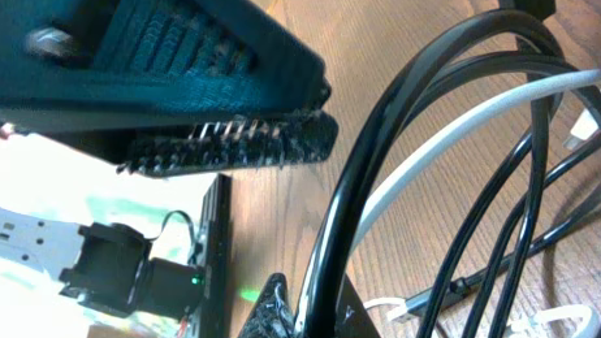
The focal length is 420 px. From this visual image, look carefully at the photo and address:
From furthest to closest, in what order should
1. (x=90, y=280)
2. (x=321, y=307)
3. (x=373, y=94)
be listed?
(x=90, y=280) → (x=373, y=94) → (x=321, y=307)

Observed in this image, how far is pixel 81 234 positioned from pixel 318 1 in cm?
43.1

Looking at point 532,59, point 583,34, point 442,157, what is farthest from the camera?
point 442,157

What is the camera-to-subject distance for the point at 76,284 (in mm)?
414

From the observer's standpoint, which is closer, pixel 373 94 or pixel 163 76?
pixel 163 76

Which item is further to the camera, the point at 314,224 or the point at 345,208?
the point at 314,224

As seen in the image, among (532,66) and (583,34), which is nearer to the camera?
(532,66)

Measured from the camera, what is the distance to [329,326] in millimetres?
78

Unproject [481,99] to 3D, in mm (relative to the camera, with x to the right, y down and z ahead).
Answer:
(108, -41, 250)

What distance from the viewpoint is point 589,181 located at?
178 millimetres

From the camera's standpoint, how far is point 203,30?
0.097 m

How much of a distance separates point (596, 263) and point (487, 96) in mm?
116

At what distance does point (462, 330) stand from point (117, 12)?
19.8cm

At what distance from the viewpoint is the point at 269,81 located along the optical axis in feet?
0.327

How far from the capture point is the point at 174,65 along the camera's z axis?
9.6 cm

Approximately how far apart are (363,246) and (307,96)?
21.3cm

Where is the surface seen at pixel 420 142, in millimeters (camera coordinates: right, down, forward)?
(81, -18, 284)

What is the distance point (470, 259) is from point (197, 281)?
35.3cm

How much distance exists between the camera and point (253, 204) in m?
0.524

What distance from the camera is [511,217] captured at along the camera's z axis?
0.197 metres

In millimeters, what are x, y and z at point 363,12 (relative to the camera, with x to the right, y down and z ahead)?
(68, -168, 450)

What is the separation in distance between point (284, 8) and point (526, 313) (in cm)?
70.2

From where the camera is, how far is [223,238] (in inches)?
22.00
